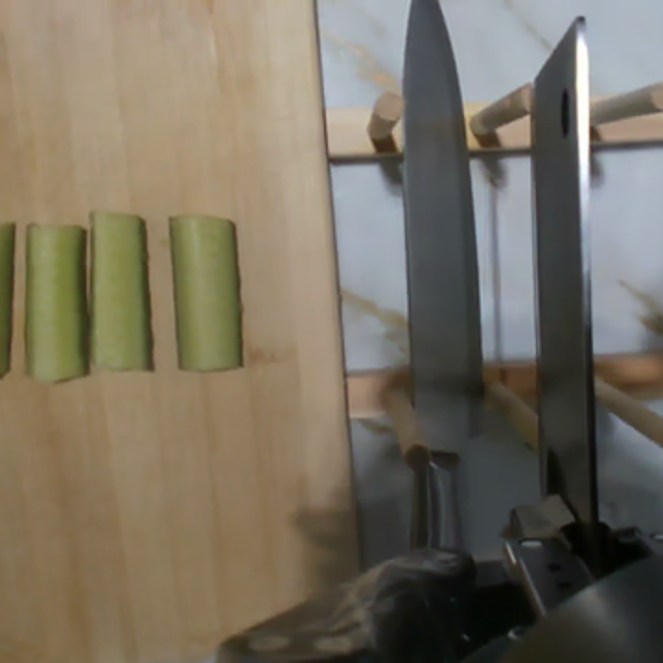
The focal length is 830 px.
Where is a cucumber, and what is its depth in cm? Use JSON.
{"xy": [205, 273], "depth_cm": 32.8}
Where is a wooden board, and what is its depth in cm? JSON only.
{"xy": [91, 518], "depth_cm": 35.1}
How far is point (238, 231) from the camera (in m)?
0.340
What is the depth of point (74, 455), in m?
0.346
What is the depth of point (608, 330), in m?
0.382
